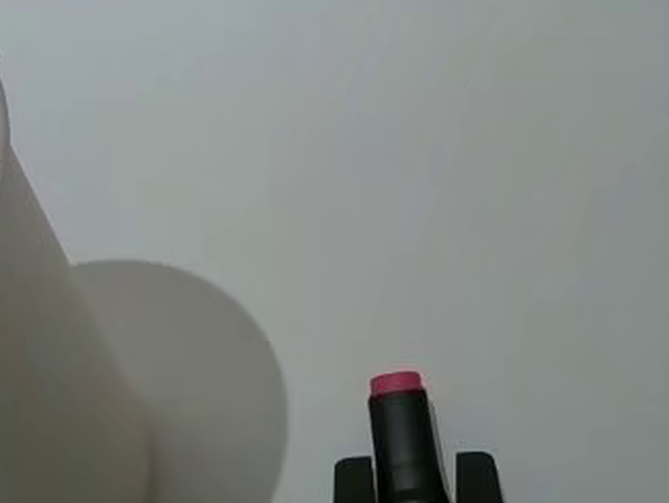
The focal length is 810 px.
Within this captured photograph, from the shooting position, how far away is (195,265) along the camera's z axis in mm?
215

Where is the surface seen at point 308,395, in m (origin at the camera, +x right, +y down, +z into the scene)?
(-0.006, 0.034, 0.195)

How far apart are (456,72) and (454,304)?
75mm

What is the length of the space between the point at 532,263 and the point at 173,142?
0.349ft

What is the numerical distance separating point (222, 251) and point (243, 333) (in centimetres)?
2.5

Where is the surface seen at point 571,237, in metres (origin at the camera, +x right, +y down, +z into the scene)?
(0.063, -0.004, 0.209)

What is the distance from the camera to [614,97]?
228 mm

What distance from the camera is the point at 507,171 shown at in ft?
0.724

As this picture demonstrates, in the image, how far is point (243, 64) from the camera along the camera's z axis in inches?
9.62

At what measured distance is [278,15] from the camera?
0.252 metres

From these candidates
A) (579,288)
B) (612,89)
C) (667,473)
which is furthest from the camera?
(612,89)

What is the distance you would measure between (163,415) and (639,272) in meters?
0.124

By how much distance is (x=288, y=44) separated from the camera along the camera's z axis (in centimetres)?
24.7

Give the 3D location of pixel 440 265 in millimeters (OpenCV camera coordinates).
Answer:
(28, 4, 209)

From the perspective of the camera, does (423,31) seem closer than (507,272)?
No

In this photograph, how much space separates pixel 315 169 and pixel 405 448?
0.309 ft

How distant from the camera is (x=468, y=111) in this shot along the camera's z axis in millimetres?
231

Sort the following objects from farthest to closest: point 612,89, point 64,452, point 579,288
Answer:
point 612,89, point 579,288, point 64,452

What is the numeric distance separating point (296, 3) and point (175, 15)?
0.038 meters

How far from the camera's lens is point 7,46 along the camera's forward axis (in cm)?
25.4

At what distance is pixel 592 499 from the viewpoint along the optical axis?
0.175m

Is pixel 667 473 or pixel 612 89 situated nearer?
pixel 667 473

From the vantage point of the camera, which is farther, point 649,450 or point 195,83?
point 195,83
